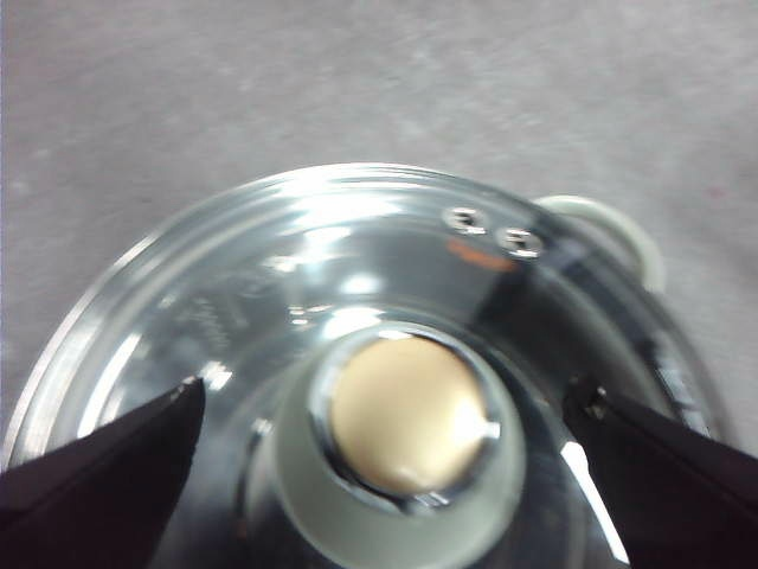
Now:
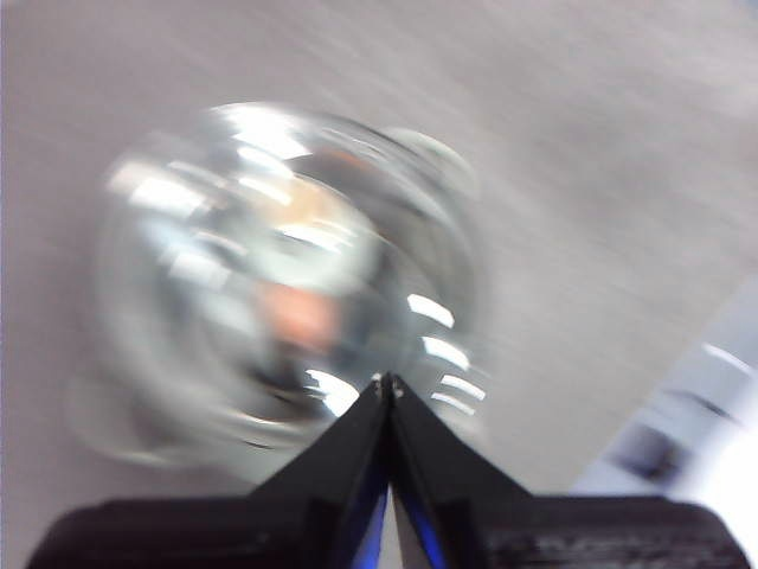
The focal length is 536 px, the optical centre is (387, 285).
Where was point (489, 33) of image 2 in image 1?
[610, 35]
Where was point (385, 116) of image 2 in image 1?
[477, 148]
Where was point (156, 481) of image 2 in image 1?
out of view
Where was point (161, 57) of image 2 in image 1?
[184, 73]
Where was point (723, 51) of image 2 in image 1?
out of view
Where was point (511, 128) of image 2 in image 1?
[652, 162]
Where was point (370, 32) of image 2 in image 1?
[453, 36]
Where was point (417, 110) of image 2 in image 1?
[520, 139]
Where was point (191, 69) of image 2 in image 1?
[221, 88]
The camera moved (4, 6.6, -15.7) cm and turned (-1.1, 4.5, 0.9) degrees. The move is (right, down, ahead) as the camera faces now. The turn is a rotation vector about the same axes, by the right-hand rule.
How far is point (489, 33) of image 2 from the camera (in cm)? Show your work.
Match in image 1: (610, 35)
Lens distortion: small
Corrected for the turn = (610, 35) rotated by (1.1, -4.5, -0.9) degrees = (560, 27)
Parallax in x = 560 - 489 = 71 px
Pixels from centre = 560 - 387 = 173 px
Depth = (focal length * move right - pixels from centre * move ahead) / parallax = (536 * 4 - 173 * (-15.7)) / 71 = (2144 - (-2716.1)) / 71 = 4860.1 / 71 = 68.5 cm
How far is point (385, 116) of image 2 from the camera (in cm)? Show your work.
Match in image 1: (477, 148)
Lens distortion: small
Corrected for the turn = (477, 148) rotated by (1.1, -4.5, -0.9) degrees = (432, 137)
Parallax in x = 432 - 385 = 47 px
Pixels from centre = 432 - 387 = 45 px
Depth = (focal length * move right - pixels from centre * move ahead) / parallax = (536 * 4 - 45 * (-15.7)) / 47 = (2144 - (-706.5)) / 47 = 2850.5 / 47 = 60.6 cm
